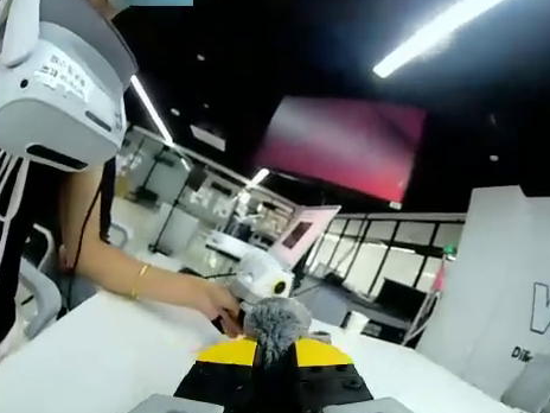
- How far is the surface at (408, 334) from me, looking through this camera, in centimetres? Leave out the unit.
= 226.0
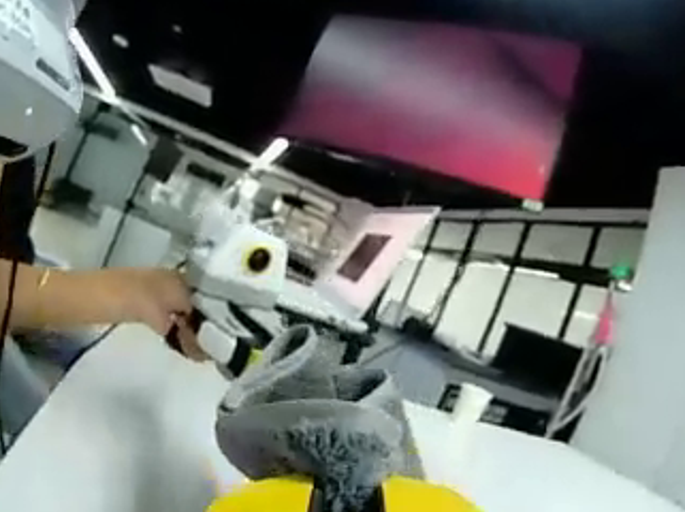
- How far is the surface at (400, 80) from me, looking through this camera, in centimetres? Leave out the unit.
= 89.2
